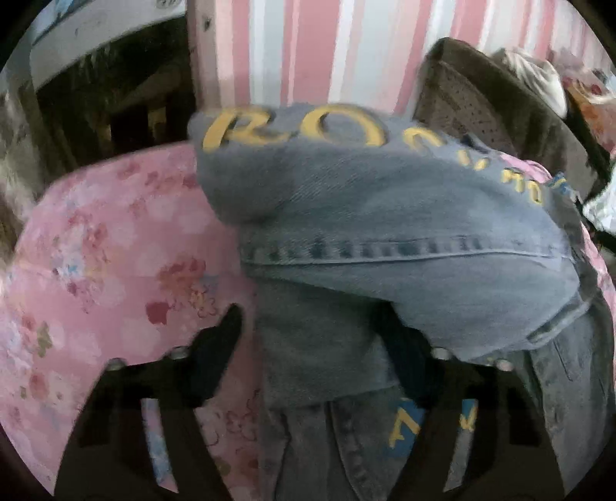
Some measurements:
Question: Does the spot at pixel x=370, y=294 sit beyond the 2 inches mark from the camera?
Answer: Yep.

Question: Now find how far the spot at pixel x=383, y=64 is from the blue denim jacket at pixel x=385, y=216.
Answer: 29.2 inches.

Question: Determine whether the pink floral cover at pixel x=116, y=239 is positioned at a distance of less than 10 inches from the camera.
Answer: Yep.

